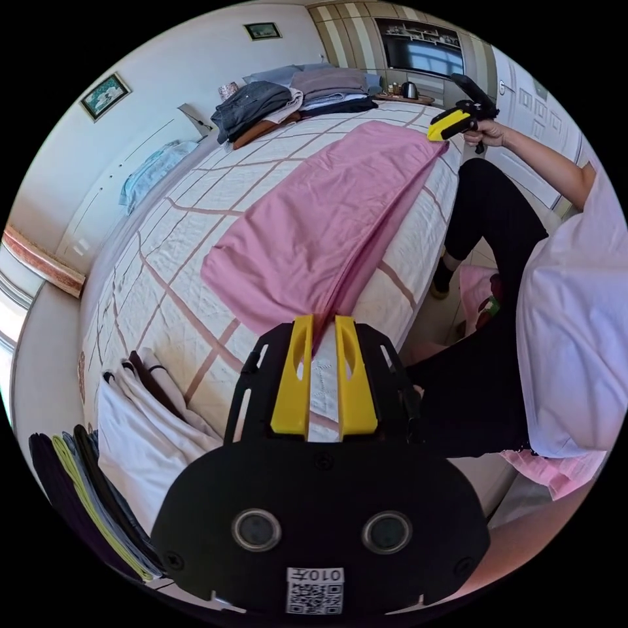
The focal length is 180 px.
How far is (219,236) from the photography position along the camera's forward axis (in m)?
0.291

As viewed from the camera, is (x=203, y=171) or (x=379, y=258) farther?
(x=203, y=171)

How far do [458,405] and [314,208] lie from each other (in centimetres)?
38.3

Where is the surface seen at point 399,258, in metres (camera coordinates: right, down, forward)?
(0.112, -0.084, 0.224)

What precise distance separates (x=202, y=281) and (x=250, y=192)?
22.1cm

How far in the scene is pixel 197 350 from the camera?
8.74 inches

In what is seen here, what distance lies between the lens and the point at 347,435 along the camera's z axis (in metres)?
0.061

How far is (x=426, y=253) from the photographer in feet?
0.817

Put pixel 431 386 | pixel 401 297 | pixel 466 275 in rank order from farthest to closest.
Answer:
1. pixel 466 275
2. pixel 431 386
3. pixel 401 297

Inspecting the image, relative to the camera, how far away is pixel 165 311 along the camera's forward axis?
0.273m

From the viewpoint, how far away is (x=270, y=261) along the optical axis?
0.723 ft

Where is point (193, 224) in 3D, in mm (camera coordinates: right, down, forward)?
(-297, -231, 347)

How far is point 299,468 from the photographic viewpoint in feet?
0.145

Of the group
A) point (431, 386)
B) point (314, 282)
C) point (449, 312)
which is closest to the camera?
point (314, 282)

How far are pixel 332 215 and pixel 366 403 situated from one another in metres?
0.238

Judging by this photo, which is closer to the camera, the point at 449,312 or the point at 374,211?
the point at 374,211

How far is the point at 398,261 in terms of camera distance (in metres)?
0.224

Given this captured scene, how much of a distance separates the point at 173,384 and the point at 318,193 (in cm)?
36.0

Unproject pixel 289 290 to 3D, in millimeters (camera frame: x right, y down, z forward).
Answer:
(-30, -34, 201)

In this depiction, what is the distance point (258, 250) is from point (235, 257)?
0.037 meters

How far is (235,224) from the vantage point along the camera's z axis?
0.265m

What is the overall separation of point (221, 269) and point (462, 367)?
421 millimetres

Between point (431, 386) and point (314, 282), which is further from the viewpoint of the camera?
point (431, 386)
